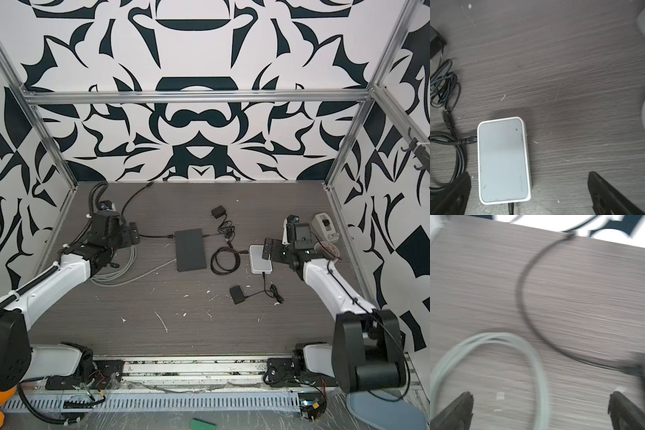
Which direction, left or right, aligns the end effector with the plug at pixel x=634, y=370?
Right.

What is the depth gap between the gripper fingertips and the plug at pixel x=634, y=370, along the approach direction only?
10.7 cm.

